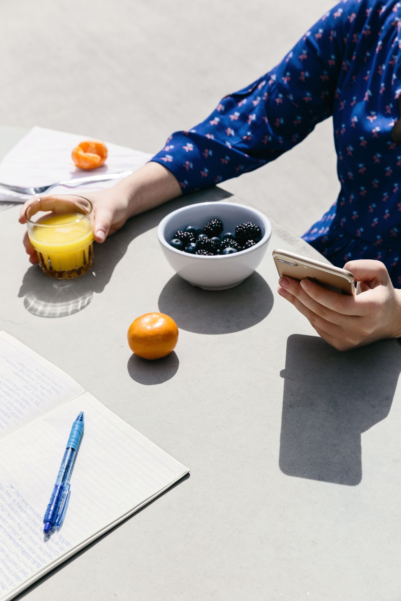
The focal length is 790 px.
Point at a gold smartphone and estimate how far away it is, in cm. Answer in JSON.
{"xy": [313, 271], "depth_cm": 85.2}
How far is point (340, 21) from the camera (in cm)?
115.8
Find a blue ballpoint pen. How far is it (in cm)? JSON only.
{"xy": [63, 479], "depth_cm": 78.5}
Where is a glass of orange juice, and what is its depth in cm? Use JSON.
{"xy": [62, 234], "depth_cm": 106.4}
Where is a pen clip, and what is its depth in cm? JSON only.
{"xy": [63, 508], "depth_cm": 76.9}
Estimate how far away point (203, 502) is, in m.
0.78
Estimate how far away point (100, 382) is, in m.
0.90
